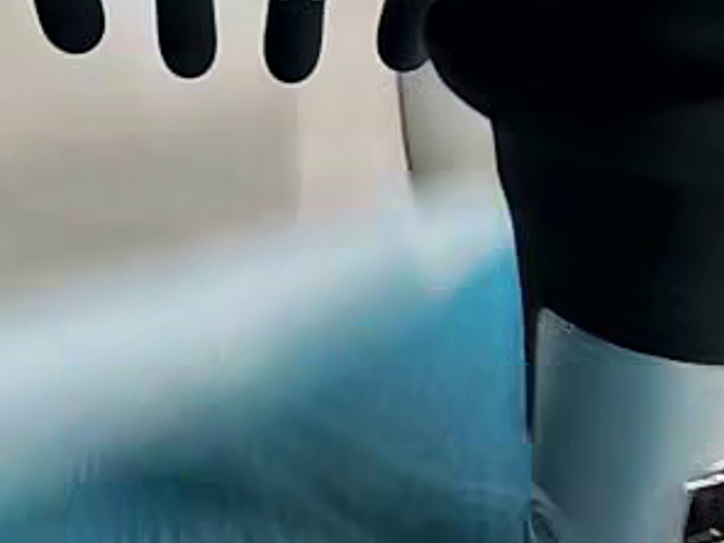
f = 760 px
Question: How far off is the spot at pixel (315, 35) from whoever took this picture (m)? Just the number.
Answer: 0.184

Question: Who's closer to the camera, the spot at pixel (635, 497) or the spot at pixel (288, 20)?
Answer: spot at pixel (635, 497)

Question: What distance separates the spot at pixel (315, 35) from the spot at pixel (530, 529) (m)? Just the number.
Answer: 0.134

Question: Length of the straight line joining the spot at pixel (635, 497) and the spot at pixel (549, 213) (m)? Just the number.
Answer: 0.026

